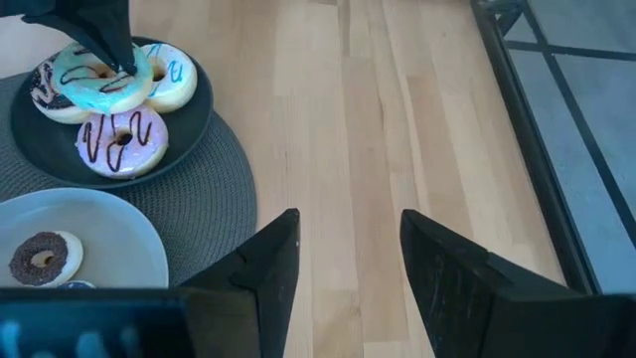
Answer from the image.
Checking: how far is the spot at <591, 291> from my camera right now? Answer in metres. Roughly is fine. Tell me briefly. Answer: Approximately 0.34m.
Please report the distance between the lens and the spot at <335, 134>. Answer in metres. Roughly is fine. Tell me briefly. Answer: About 0.40m.
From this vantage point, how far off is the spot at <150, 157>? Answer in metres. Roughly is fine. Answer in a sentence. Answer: That's 0.32m.
